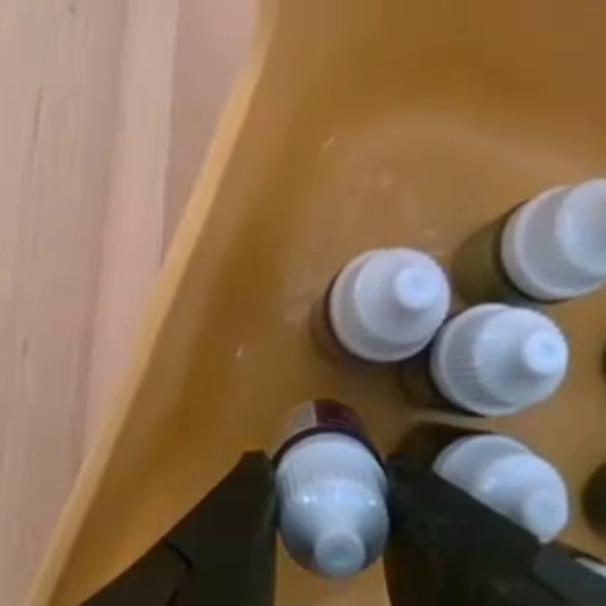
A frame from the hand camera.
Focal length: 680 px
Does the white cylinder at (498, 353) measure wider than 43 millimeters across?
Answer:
no
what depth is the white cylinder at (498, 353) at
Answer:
9.6 centimeters or so.
